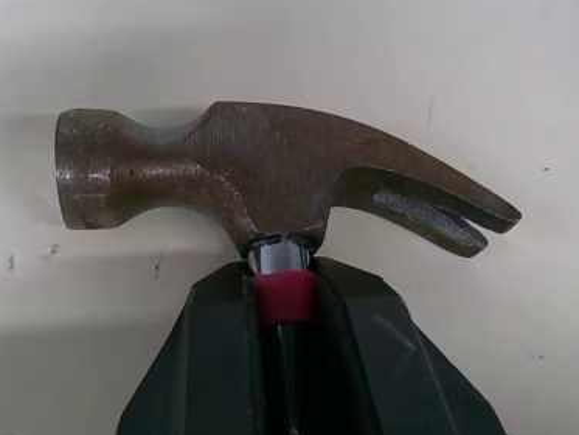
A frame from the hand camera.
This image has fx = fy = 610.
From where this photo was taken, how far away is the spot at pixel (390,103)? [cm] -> 12.8 cm
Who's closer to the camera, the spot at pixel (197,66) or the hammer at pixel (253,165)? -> the hammer at pixel (253,165)
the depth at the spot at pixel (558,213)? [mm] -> 122 mm
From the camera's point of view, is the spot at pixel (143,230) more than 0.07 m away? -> yep
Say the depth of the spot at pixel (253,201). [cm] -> 9.3 cm
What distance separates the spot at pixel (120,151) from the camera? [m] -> 0.091 m
